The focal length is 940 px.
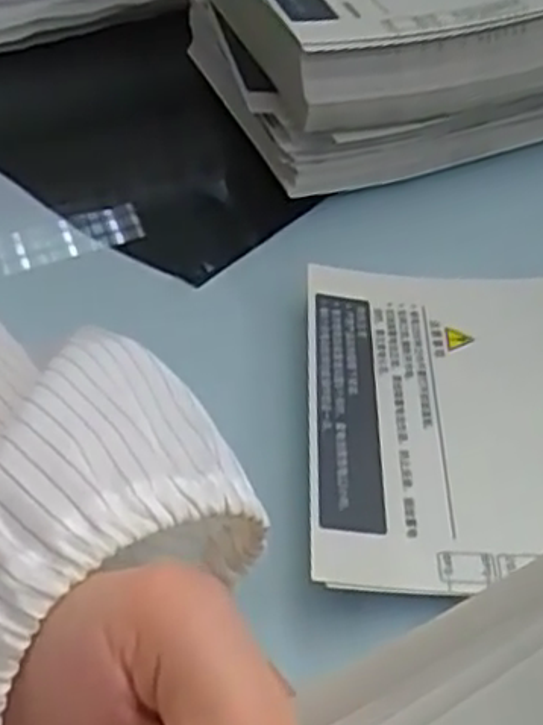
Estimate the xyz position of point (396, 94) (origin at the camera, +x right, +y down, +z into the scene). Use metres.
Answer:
(0.048, -0.102, 0.352)

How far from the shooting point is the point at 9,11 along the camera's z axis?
1.547 feet

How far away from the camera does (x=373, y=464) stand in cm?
29.0

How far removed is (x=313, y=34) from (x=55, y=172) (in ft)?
0.771

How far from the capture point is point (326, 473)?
285mm

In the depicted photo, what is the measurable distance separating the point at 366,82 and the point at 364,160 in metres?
0.047

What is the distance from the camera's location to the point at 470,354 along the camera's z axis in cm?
32.8

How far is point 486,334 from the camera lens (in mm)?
334

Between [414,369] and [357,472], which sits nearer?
[357,472]

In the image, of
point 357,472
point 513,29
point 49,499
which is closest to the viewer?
point 49,499

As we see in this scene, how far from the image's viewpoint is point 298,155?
1.228 ft

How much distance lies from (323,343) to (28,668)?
0.163 meters

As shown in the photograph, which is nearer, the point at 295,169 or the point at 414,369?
the point at 414,369

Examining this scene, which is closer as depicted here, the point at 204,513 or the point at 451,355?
the point at 204,513

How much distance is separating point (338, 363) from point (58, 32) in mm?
277

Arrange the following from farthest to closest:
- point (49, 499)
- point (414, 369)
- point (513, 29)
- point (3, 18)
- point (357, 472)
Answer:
1. point (3, 18)
2. point (513, 29)
3. point (414, 369)
4. point (357, 472)
5. point (49, 499)

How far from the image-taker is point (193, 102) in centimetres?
52.8

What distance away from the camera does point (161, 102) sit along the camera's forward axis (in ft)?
1.724

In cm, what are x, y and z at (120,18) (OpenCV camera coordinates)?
(-7.9, -18.0, 49.0)

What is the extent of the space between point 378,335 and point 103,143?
0.868 feet

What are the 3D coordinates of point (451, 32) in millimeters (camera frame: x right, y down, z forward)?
(69, -126, 352)

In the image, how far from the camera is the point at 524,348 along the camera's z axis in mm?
331

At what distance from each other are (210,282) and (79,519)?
17.6cm
